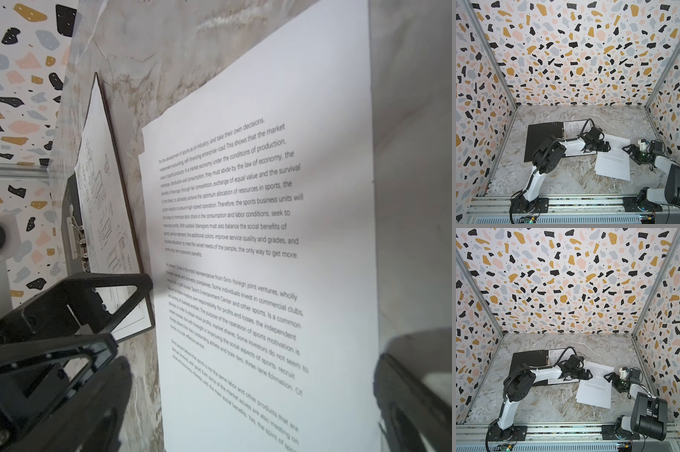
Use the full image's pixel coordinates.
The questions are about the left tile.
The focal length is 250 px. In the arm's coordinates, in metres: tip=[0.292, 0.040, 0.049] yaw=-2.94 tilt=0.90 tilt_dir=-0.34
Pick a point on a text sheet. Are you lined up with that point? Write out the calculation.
Text sheet: pixel (269, 235)
Where the gripper would land if lowered vertically: (307, 335)
Error right in the picture ≈ -0.022 m
Error up in the picture ≈ 0.043 m
Picture right, in the arm's axes = (cos(yaw), sin(yaw)) = (cos(-2.94), sin(-2.94)) = (-0.980, -0.200)
Picture up, in the arm's axes = (-sin(yaw), cos(yaw)) = (0.200, -0.980)
Move = error right × picture right + error up × picture up = -0.022 × (-0.980, -0.200) + 0.043 × (0.200, -0.980) = (0.030, -0.038) m
Goal = tip + move = (0.292, 0.040) + (0.030, -0.038) = (0.322, 0.002) m
Distance to move = √(0.030² + (-0.038)²) = 0.048 m
Lined up (within 0.02 m)? 0.048 ≥ 0.02, so no
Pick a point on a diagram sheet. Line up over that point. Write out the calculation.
Diagram sheet: pixel (101, 203)
Where the gripper would land if lowered vertically: (307, 335)
Error right in the picture ≈ -0.337 m
Error up in the picture ≈ 0.065 m
Picture right, in the arm's axes = (cos(yaw), sin(yaw)) = (cos(-2.94), sin(-2.94)) = (-0.980, -0.200)
Picture up, in the arm's axes = (-sin(yaw), cos(yaw)) = (0.200, -0.980)
Move = error right × picture right + error up × picture up = -0.337 × (-0.980, -0.200) + 0.065 × (0.200, -0.980) = (0.343, 0.004) m
Goal = tip + move = (0.292, 0.040) + (0.343, 0.004) = (0.635, 0.044) m
Distance to move = √(0.343² + 0.004²) = 0.343 m
Already lined up (within 0.02 m)? 0.343 ≥ 0.02, so no
